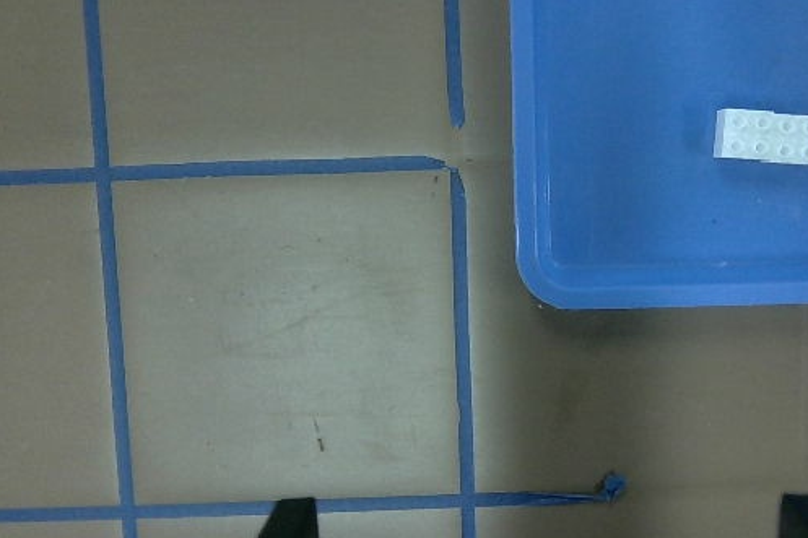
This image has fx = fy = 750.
To be aimed dead at the white block located at (751, 134), I should move in my camera view up.
Relative to my fingers, the white block located at (751, 134) is on my right.
